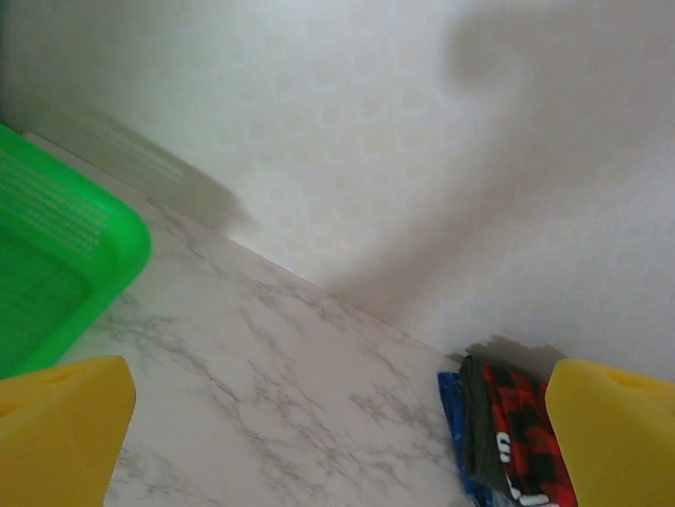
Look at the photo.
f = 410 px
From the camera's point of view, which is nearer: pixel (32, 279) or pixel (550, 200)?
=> Pixel (32, 279).
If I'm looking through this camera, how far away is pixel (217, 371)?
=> Around 49.7 centimeters.
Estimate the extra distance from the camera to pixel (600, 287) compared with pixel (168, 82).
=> Around 11.9 centimeters.
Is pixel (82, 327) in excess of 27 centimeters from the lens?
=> Yep.
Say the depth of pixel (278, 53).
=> Around 45.2 centimeters.
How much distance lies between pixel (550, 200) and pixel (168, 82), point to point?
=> Around 49.5 centimeters.
